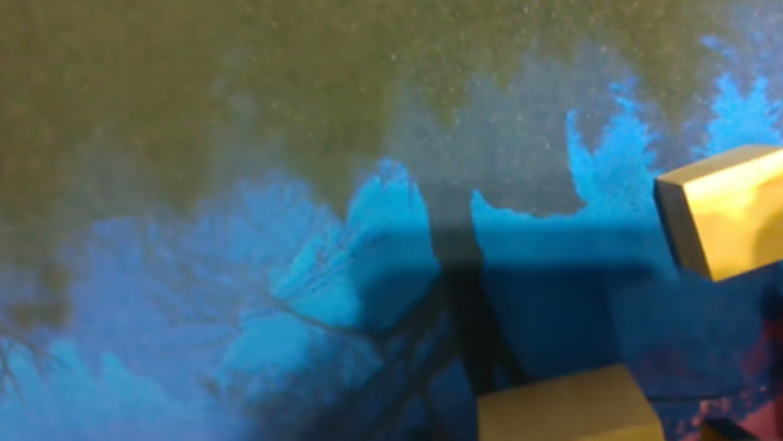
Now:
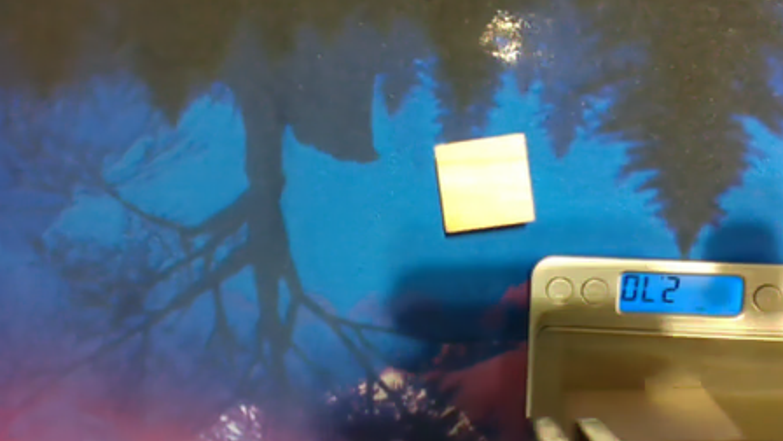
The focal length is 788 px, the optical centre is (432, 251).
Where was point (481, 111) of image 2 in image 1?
[699, 126]
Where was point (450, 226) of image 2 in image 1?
[717, 273]
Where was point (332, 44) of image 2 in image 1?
[511, 87]
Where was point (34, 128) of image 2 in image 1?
[180, 255]
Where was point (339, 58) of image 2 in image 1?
[522, 101]
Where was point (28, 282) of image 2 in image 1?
[207, 430]
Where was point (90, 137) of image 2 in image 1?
[247, 251]
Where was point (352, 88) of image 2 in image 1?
[542, 132]
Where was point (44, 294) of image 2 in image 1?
[228, 440]
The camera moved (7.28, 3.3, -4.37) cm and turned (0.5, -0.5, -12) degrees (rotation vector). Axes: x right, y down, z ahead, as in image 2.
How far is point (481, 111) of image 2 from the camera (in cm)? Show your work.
Match in image 1: (699, 126)
Lens distortion: small
Without the rotation = (699, 126) rotated by (-0.5, 0.5, 12) degrees = (726, 192)
Parallax in x = 726 - 481 = 245 px
Pixels from centre = 726 - 432 = 294 px
Depth = (focal length × move right - pixels from centre × move ahead) / parallax = (788 × 7.28 - 294 × (-4.37)) / 245 = (5736.64 - (-1284.78)) / 245 = 7021.42 / 245 = 28.7 cm
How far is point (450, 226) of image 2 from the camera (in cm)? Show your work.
Match in image 1: (717, 273)
Lens distortion: small
Without the rotation = (717, 273) rotated by (-0.5, 0.5, 12) degrees = (713, 340)
Parallax in x = 713 - 450 = 263 px
Pixels from centre = 713 - 432 = 281 px
Depth = (focal length × move right - pixels from centre × move ahead) / parallax = (788 × 7.28 - 281 × (-4.37)) / 263 = (5736.64 - (-1227.97)) / 263 = 6964.61 / 263 = 26.5 cm
